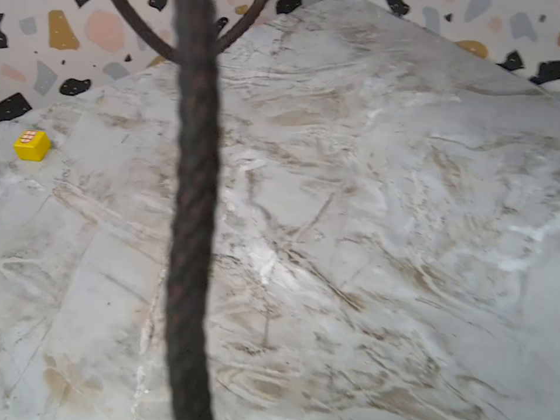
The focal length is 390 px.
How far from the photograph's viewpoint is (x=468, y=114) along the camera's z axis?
50.8 cm

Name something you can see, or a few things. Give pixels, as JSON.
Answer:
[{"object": "black cable", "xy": [194, 207]}]

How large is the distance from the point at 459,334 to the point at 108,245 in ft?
0.99

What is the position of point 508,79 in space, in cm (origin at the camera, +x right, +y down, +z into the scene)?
(26.8, -14.4, 55.6)

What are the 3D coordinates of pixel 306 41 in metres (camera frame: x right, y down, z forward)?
(0.031, -0.227, 0.615)

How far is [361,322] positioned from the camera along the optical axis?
1.055 ft

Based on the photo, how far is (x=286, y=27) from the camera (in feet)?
2.11

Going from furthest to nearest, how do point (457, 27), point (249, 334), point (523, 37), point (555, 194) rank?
1. point (457, 27)
2. point (523, 37)
3. point (555, 194)
4. point (249, 334)

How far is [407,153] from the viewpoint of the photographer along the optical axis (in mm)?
458

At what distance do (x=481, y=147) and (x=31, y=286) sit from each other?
471 mm

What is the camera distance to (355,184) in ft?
1.39

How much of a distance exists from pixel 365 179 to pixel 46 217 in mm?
328

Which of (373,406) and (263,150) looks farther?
(263,150)

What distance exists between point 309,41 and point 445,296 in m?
0.41

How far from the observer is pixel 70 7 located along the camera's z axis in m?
0.52

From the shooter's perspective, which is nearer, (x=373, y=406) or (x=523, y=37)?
(x=373, y=406)

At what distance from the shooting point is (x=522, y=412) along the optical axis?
288mm

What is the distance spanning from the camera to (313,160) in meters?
0.44
